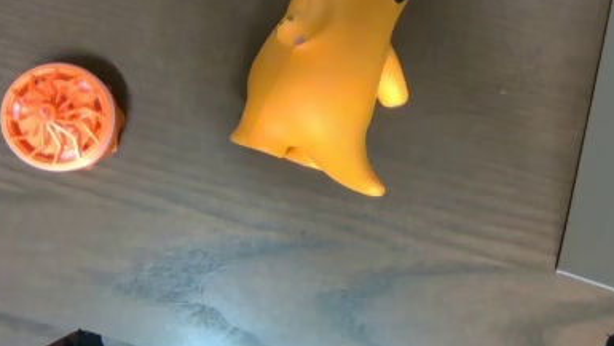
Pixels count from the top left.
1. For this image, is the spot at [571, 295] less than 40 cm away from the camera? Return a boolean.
True
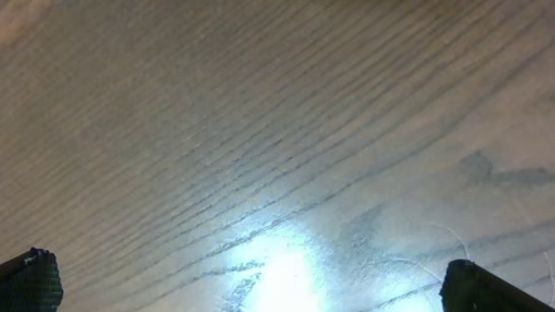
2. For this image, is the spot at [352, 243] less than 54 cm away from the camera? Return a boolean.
True
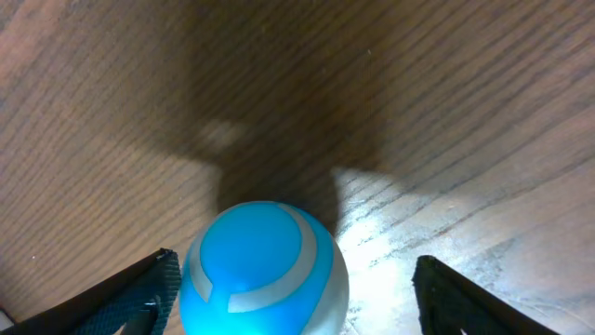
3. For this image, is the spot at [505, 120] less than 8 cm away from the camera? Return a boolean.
False
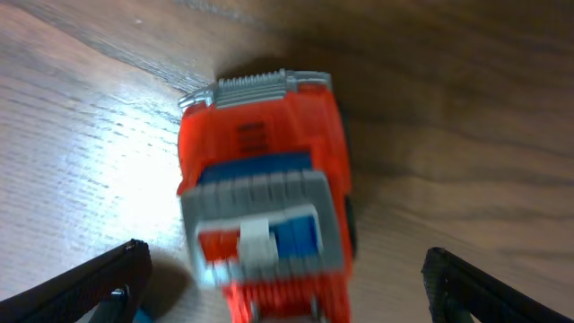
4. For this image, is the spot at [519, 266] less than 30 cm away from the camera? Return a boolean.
True
